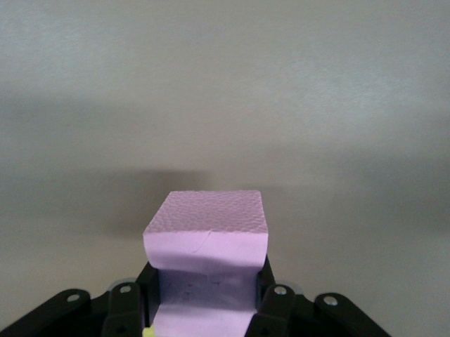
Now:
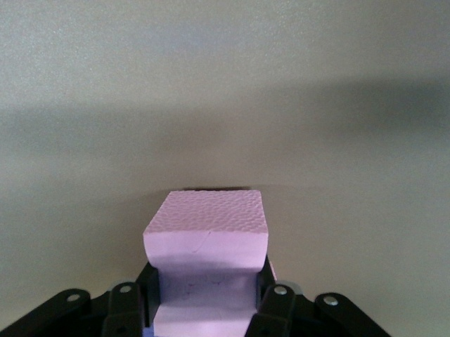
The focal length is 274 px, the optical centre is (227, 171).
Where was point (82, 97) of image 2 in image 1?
[209, 178]
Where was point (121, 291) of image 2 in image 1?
on the gripper
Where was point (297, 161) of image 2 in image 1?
[323, 242]
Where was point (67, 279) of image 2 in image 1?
hidden
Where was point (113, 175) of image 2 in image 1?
hidden
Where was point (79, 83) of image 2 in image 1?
[211, 170]
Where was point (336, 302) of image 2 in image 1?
on the gripper
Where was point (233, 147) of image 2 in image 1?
[288, 226]
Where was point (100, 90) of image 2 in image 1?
[222, 176]
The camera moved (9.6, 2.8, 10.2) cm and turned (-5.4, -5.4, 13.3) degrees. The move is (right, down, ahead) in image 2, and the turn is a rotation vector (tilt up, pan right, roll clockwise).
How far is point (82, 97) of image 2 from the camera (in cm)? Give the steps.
In image 1: (209, 178)
Lens distortion: small
With the camera's turn undone = (209, 178) rotated by (5.4, 5.4, -13.3) degrees = (234, 153)
Shift in x = 234 − 82 = 152 px
Pixels from centre = 234 − 227 = 7 px
Depth = (focal length × move right − pixels from centre × move ahead) / shift = (274 × 9.6 − 7 × 10.2) / 152 = (2630.4 − 71.4) / 152 = 2559 / 152 = 16.8 cm
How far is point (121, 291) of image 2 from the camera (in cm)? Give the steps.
In image 1: it moves with the camera, so can't triangulate
Depth ≈ 11.3 cm
